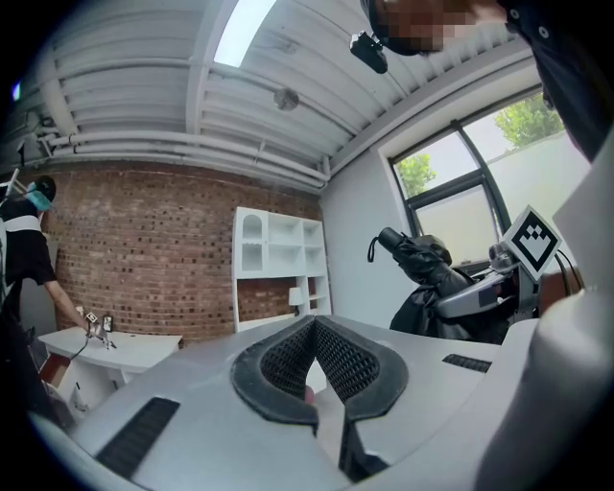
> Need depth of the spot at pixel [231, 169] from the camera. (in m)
It's about 1.53 m away.
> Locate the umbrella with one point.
[433, 272]
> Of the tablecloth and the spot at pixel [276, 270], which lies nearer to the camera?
I can't see the tablecloth here.
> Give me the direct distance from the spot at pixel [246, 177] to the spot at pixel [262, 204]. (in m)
Roughly 0.43 m.
